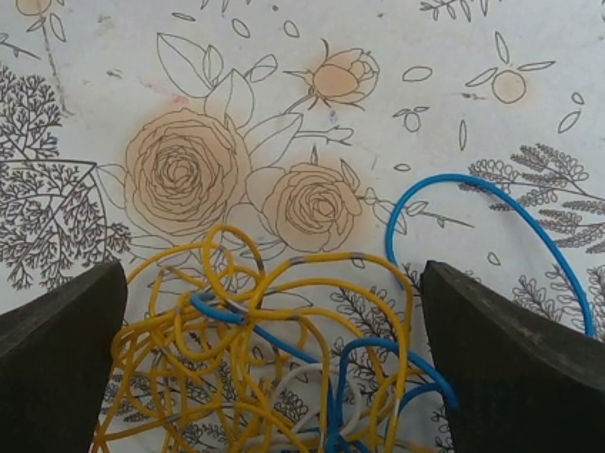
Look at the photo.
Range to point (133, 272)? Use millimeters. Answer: 171 mm
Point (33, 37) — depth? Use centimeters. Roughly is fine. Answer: 18 cm
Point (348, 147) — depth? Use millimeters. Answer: 163 mm
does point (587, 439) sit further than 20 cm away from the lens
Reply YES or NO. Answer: NO
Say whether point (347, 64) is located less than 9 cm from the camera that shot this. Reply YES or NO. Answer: NO
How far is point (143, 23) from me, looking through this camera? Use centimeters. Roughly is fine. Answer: 17 cm
